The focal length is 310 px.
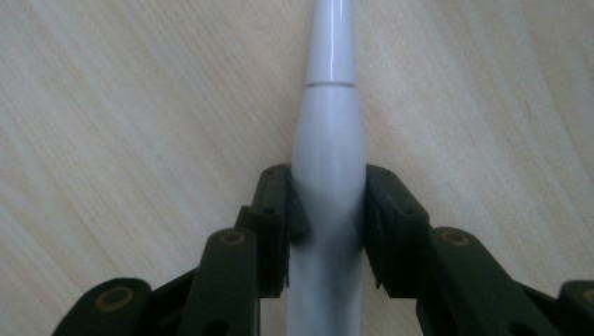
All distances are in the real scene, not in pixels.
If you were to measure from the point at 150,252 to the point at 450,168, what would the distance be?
121 mm

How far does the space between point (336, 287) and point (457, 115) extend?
0.243 ft

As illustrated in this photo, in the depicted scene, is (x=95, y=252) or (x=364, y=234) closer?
(x=364, y=234)

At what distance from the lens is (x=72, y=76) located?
11.2cm

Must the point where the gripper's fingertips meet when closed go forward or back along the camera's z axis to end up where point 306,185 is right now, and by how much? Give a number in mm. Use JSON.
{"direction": "back", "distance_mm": 24}

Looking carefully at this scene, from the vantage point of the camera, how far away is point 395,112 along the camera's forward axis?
0.360 ft

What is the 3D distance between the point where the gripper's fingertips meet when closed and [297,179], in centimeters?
2.4

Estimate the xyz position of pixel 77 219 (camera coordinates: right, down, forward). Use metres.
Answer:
(-0.087, 0.021, 0.121)

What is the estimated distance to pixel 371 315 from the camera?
0.445ft

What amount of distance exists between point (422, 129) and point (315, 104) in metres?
0.05

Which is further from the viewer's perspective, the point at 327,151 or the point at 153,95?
the point at 153,95

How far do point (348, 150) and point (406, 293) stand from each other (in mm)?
40

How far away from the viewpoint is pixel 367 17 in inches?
4.13

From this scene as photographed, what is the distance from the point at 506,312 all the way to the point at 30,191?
15.7 cm

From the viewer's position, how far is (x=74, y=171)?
11.7 centimetres

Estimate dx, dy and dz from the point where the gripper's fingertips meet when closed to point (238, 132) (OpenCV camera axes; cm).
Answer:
(-3.0, -2.0, 0.1)

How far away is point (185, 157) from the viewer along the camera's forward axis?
115 millimetres

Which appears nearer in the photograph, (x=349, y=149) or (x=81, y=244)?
(x=349, y=149)

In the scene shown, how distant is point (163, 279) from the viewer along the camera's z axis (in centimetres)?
12.5

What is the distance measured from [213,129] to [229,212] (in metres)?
0.03

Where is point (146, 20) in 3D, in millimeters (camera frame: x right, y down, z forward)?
(-54, -53, 108)

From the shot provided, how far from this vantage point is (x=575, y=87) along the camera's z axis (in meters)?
0.11

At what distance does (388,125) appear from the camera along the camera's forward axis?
0.11 m

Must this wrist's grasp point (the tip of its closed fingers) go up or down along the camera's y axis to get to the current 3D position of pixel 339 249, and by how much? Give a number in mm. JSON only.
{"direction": "down", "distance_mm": 17}

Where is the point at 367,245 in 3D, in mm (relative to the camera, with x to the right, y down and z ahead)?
(21, 23, 92)
